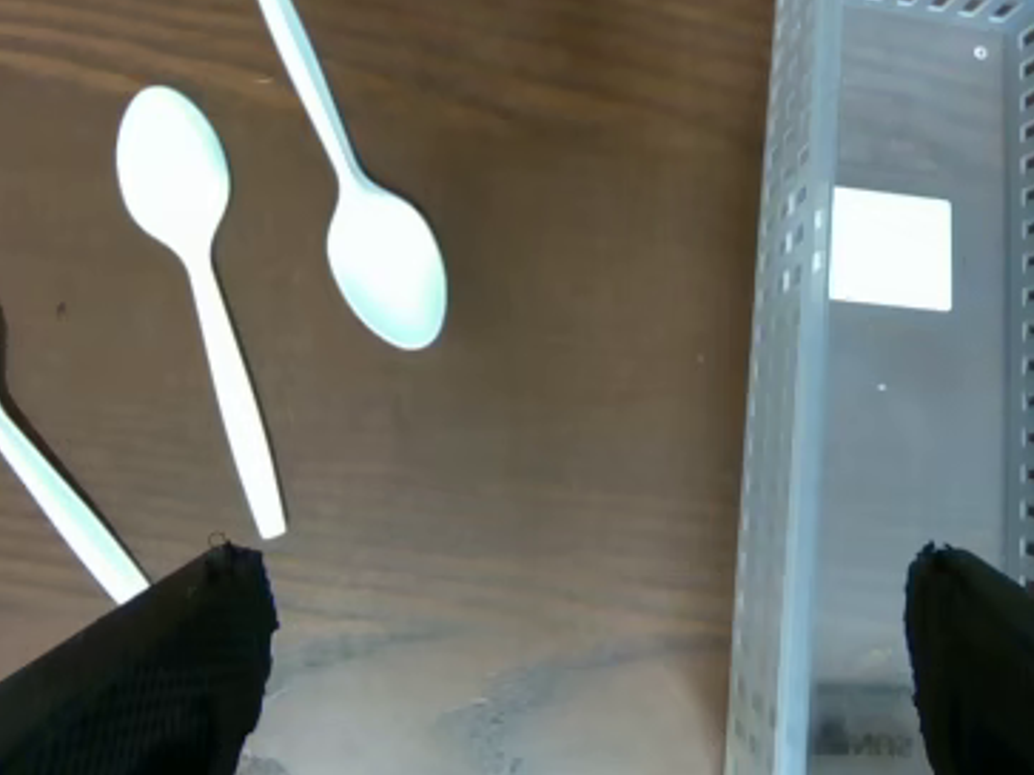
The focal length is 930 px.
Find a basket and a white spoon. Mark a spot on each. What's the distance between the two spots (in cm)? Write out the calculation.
Basket: at (981, 414), depth ≈ 35.8 cm
White spoon: at (169, 155), depth ≈ 33.5 cm
Offset across the image ≈ 32.0 cm
Depth offset = 35.8 - 33.5 = 2.3 cm
Distance = sqrt(offset across the image^2 + depth offset^2) = sqrt(32.0^2 + 2.3^2) = 32.1 cm
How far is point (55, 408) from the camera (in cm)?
31.6
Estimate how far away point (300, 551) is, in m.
0.318
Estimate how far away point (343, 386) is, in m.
0.331
